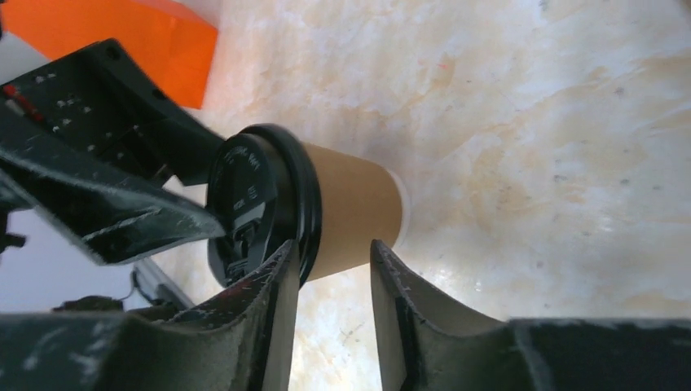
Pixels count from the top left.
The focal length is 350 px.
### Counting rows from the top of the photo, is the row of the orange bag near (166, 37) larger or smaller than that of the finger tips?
Smaller

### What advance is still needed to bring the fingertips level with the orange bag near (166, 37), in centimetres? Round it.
35 cm

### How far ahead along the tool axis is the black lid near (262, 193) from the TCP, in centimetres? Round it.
2 cm

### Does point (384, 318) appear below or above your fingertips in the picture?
Below

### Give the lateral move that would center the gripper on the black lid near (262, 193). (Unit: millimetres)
33 mm left

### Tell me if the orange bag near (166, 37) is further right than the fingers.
No

